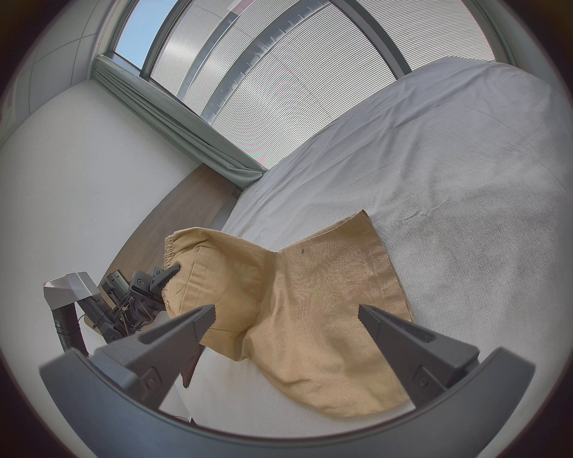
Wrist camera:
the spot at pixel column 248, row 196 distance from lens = 109.4 cm.
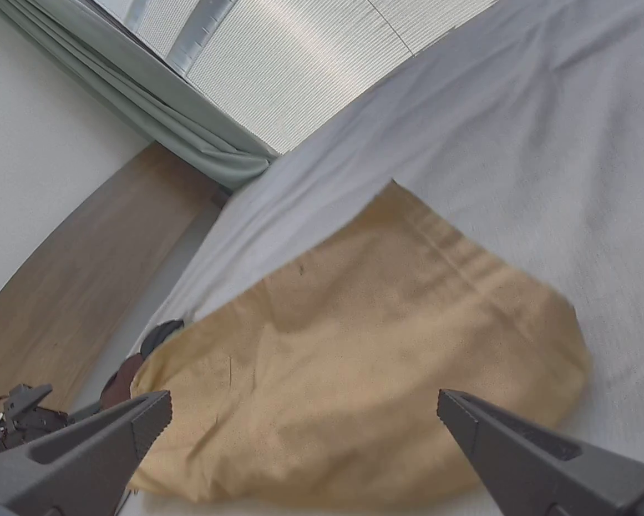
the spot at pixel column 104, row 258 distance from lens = 87.2 cm.
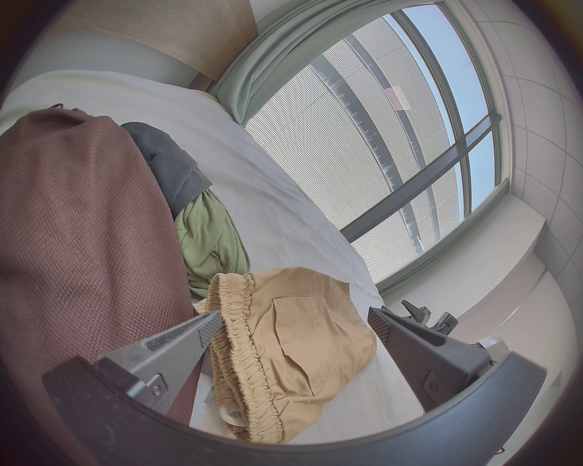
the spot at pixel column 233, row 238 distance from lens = 19.4 cm.
